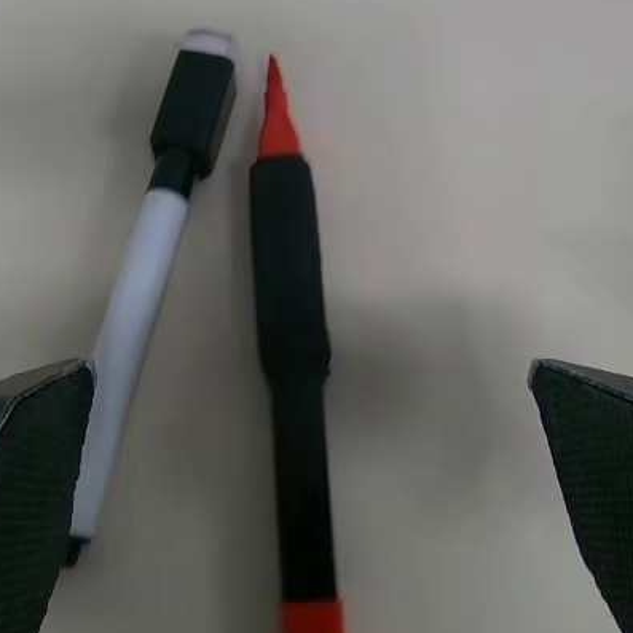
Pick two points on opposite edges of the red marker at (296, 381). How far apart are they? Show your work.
Physical span ≈ 1.0 cm
Endpoints: (268, 384), (324, 379)
Apparent span = √((324 − 268)² + (384 − 379)²) = 56 px
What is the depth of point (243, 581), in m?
0.108
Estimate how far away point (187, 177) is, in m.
0.130
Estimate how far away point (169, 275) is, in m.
0.125
